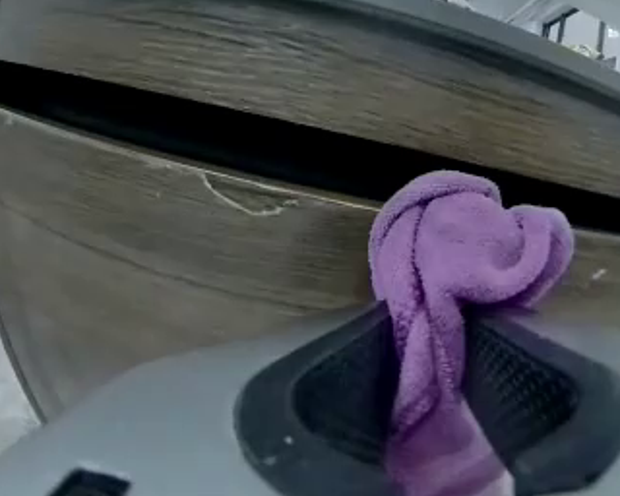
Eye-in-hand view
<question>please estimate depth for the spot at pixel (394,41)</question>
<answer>Around 10.0 cm.</answer>
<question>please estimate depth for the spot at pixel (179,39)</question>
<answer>Around 11.8 cm.</answer>
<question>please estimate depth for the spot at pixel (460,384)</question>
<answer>Around 10.6 cm.</answer>
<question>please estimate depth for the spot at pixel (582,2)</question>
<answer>Around 142.7 cm.</answer>
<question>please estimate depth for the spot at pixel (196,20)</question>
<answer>Around 11.3 cm.</answer>
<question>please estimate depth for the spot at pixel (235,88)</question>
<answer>Around 12.1 cm.</answer>
